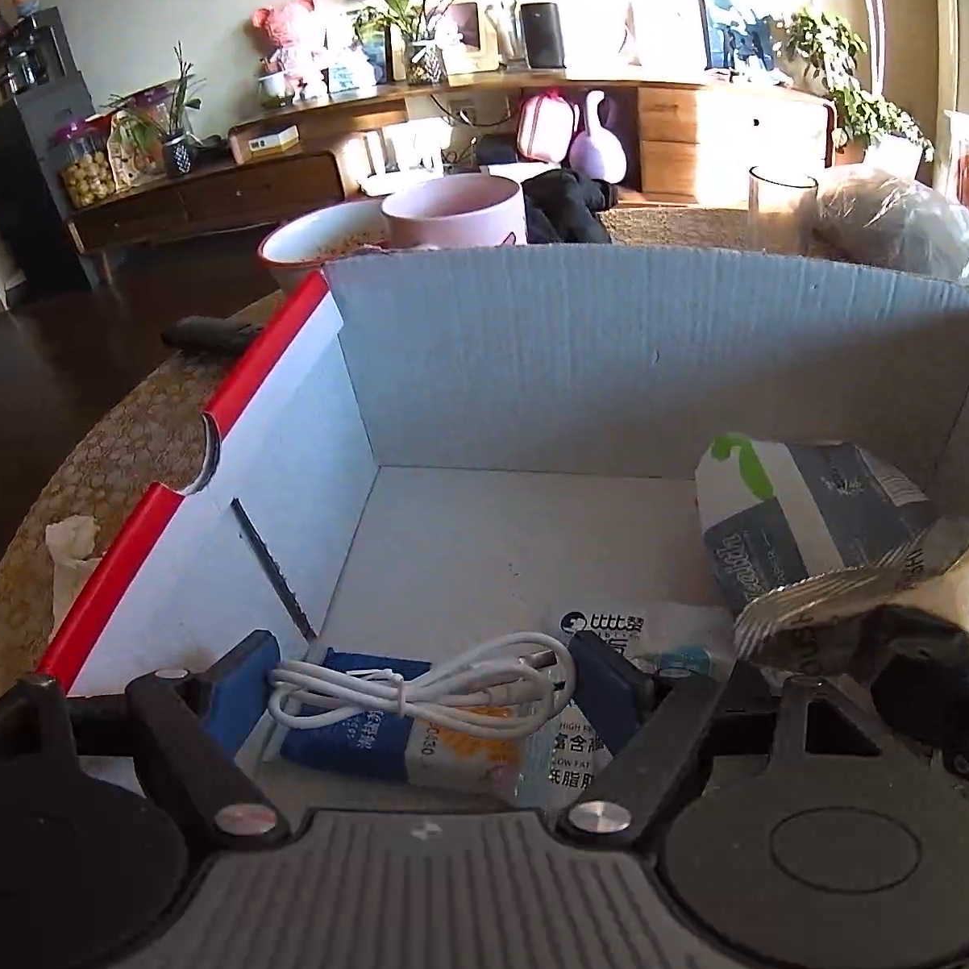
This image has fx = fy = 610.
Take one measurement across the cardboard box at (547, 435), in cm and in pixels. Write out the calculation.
Real size ≈ 13.1 cm
Opposite edges: (528, 248), (564, 602)
Apparent size = √((564 - 528)² + (602 - 248)²) = 356 px
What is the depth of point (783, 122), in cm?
107.5
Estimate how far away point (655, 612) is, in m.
0.20
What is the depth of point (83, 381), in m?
1.58
